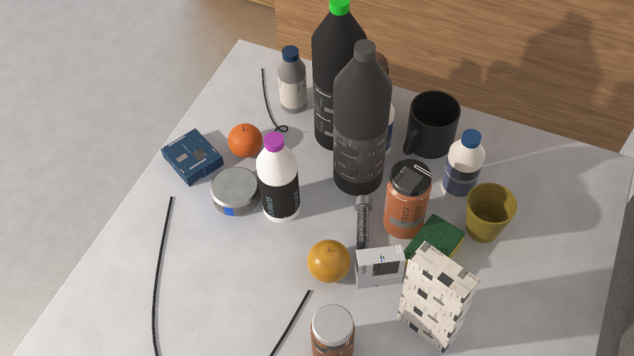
viewer distance to the mug located at 434,115 ... 1.211 m
est. distance the mug located at 434,115 to the can located at 235,191 ... 0.395 m
depth difference (the bottle located at 292,81 farther than the box located at 379,266) ... 0.193 m
the can located at 235,191 z-depth ... 1.109 m
